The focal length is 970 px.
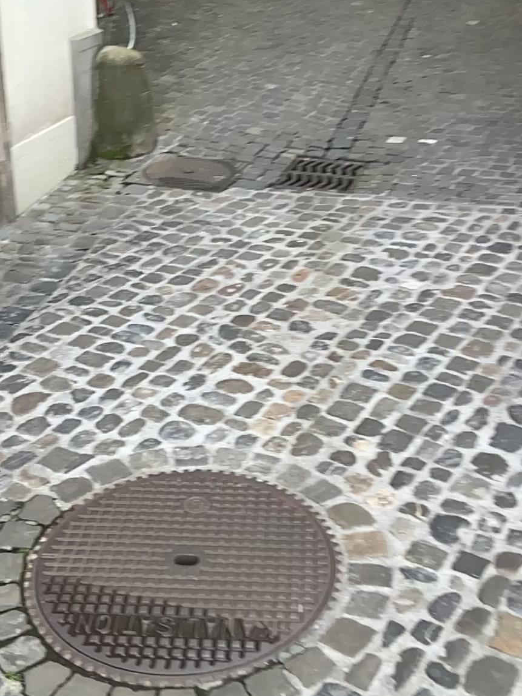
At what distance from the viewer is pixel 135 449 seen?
2697 mm

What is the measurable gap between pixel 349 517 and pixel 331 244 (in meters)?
1.80

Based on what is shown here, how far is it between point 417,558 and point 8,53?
9.63 feet

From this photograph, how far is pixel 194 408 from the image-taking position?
9.45 ft

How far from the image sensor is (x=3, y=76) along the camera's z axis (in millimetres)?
4072

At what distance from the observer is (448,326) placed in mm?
3320

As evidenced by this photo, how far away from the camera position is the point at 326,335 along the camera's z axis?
327 centimetres

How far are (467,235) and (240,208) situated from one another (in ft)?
3.49

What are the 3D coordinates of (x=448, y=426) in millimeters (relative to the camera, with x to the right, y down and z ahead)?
(539, 224, 2776)

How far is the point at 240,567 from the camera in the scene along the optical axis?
227 cm

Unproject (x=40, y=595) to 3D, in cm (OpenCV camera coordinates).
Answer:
(-49, 55, 217)

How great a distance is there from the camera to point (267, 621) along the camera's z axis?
2.11 metres

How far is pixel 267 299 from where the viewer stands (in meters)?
3.54

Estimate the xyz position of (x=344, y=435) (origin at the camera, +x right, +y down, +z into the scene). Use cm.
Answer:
(24, 25, 274)

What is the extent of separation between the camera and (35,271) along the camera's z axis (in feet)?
12.5
